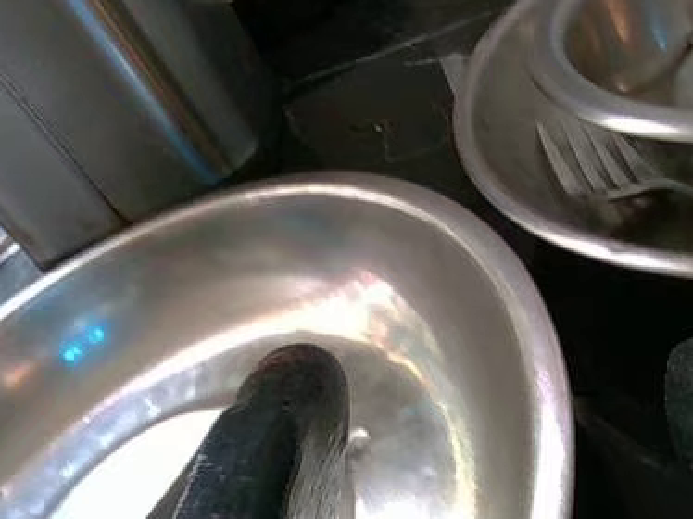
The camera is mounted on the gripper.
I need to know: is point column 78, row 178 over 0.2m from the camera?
Yes
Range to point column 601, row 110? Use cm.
14.1cm
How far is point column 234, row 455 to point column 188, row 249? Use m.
0.146m
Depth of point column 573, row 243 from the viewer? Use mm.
131mm
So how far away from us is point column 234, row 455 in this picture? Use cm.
7.1cm
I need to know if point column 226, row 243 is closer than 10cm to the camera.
No
